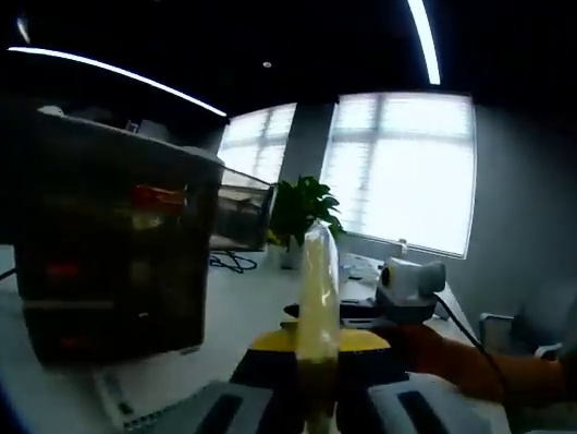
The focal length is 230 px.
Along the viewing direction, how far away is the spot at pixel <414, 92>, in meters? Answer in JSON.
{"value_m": 2.051}
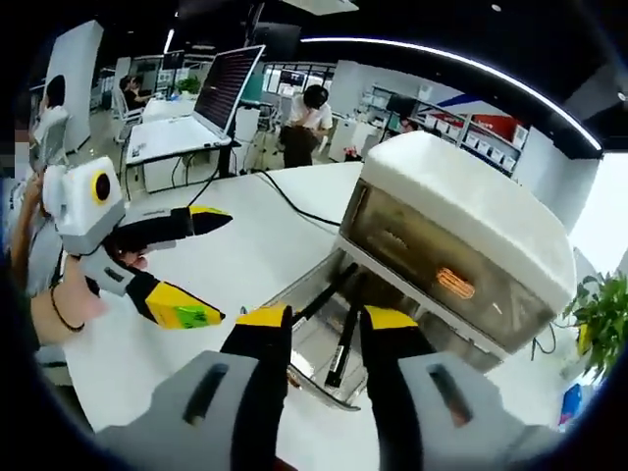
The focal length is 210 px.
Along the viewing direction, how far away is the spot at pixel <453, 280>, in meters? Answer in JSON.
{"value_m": 0.124}
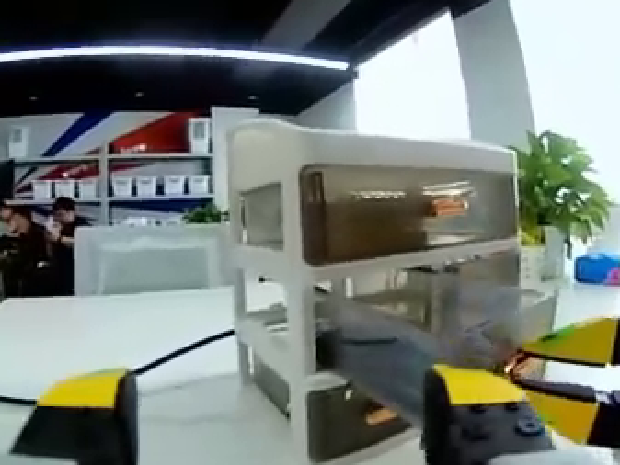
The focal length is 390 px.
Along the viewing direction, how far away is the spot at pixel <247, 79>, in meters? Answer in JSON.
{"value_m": 4.810}
